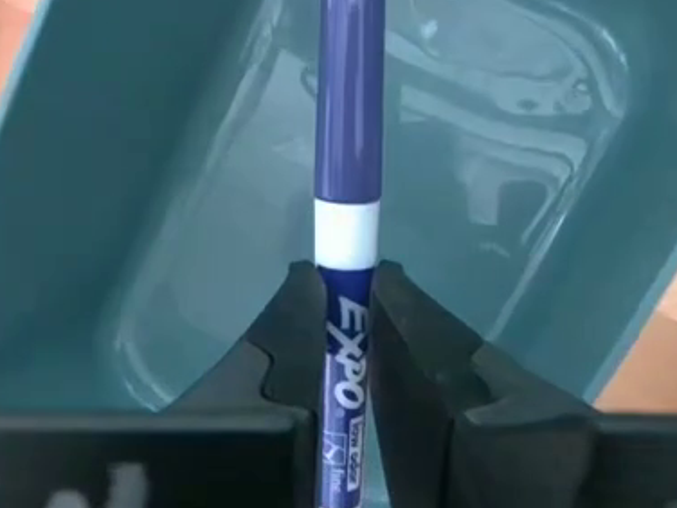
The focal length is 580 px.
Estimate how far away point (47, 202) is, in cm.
14.7
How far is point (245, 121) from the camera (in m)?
0.188
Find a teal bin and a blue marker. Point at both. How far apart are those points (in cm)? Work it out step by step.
Teal bin: pixel (627, 15), depth: about 15.4 cm
Blue marker: pixel (348, 170), depth: about 9.4 cm
Offset in the image plane: about 9.2 cm
Depth offset = 15.4 - 9.4 = 6.0 cm
Total distance = sqrt(offset in the image plane^2 + depth offset^2) = sqrt(9.2^2 + 6.0^2) = 11.0 cm
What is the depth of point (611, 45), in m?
0.163
